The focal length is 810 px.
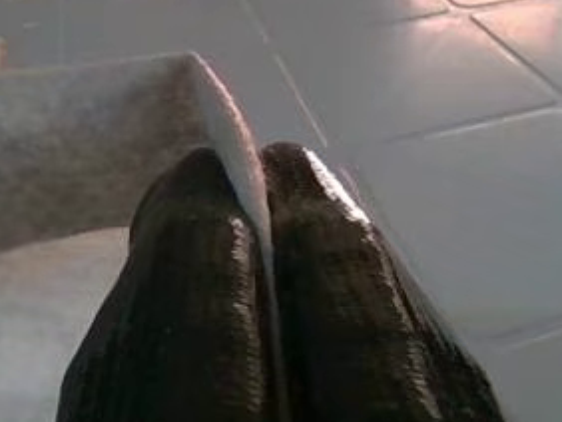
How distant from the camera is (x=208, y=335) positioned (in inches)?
2.44

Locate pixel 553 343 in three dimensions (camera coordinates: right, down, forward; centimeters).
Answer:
(7.5, 3.6, 24.5)

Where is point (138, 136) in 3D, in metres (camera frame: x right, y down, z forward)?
(-0.017, -0.009, 0.094)

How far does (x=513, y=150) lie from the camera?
332 millimetres

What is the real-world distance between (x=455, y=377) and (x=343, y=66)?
0.342m

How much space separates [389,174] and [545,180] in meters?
0.056

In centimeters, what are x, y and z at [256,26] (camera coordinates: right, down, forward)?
(-1.4, -10.1, 43.8)

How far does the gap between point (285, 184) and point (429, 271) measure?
0.635ft

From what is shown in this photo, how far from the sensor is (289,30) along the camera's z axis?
0.432m

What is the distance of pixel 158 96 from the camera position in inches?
3.65

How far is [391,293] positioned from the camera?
68 millimetres

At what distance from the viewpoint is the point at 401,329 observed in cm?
6.5

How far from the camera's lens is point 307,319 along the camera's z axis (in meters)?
0.066

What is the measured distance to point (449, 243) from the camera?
0.281 metres

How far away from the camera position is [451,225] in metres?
0.290
